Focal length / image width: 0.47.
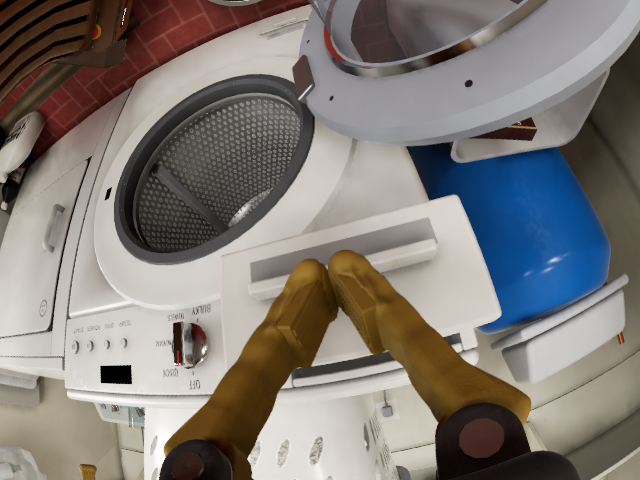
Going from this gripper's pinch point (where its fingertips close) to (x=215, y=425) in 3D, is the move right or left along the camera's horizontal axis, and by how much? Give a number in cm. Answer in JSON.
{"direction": "left", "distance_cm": 3.4}

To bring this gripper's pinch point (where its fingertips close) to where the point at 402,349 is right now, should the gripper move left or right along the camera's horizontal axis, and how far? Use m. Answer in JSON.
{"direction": "right", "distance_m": 0.017}

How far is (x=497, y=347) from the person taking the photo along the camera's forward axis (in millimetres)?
719

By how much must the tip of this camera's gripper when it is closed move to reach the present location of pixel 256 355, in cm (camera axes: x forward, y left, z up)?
(-4.5, 2.6, -1.8)

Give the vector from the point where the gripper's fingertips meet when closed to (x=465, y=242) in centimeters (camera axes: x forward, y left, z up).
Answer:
(4.7, -8.9, 1.6)

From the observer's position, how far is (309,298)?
0.11 meters

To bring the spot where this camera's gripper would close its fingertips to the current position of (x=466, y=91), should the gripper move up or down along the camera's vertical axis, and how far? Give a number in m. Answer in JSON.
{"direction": "up", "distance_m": 0.136}

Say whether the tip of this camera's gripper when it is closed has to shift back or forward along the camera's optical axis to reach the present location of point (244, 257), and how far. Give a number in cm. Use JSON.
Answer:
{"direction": "forward", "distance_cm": 8.3}

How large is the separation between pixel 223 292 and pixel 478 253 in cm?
17.8

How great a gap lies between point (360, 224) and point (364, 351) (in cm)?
8.5

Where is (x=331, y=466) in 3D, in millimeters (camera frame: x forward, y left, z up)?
(310, -15, -289)

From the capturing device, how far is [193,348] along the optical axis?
0.34m

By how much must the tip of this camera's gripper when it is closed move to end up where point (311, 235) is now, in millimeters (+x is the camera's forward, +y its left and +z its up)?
(77, 12, 21)

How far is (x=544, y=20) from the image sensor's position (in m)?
0.14

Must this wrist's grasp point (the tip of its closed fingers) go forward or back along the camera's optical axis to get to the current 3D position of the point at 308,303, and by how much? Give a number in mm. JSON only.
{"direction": "back", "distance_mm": 26}

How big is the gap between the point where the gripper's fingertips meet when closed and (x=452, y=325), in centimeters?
8.5

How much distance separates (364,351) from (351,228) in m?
0.08

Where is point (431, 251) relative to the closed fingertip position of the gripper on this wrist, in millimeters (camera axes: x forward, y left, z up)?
(35, -59, 11)

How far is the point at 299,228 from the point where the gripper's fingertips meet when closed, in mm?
251

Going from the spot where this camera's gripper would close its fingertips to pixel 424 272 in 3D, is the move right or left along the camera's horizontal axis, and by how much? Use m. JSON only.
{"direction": "right", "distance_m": 0.059}
